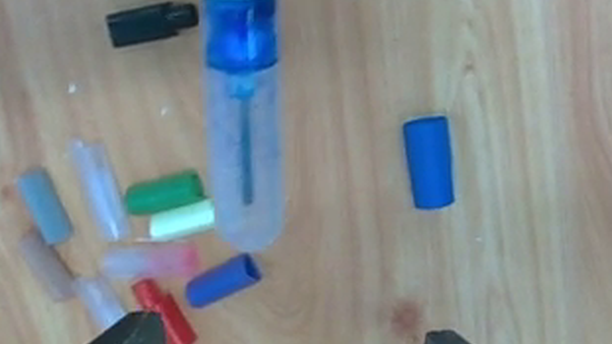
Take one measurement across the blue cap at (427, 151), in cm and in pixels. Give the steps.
True size ≈ 3.2 cm
Opposite edges: (424, 119), (434, 208)
Size in pixels = √((434 - 424)² + (208 - 119)²) = 90 px
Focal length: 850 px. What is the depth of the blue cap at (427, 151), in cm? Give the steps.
Distance = focal length · true size / size in pixels = 850 · 3.2 / 90 = 30.2 cm
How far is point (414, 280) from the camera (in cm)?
32.8
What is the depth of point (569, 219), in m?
0.306
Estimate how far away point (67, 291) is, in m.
0.364
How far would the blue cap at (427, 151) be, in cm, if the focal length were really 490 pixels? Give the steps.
Distance = focal length · true size / size in pixels = 490 · 3.2 / 90 = 17.4 cm
